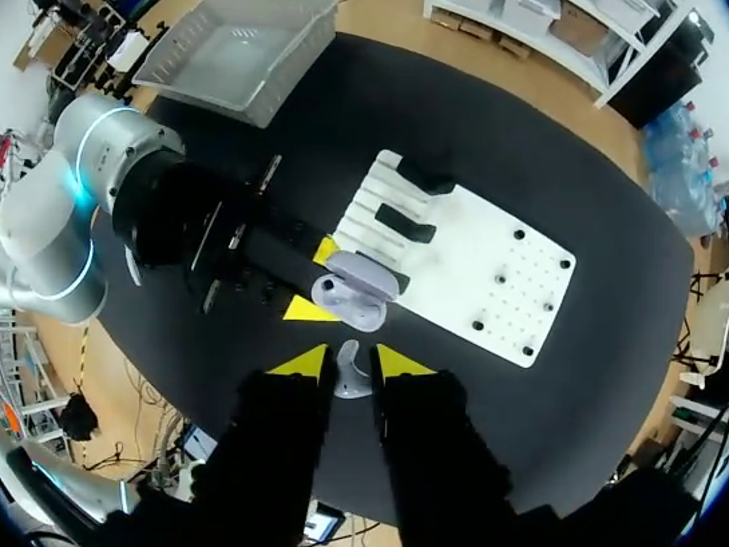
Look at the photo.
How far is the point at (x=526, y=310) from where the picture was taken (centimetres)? 30.4 centimeters
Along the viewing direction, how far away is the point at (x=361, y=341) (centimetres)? 32.7 centimeters
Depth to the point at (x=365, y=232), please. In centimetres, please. 32.1 centimeters
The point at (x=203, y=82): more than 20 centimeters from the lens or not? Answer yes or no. Yes
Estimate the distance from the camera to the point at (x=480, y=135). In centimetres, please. 31.9 centimeters
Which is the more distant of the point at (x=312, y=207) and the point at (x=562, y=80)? The point at (x=562, y=80)
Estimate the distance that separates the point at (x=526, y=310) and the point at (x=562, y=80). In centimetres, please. 160.3 centimeters
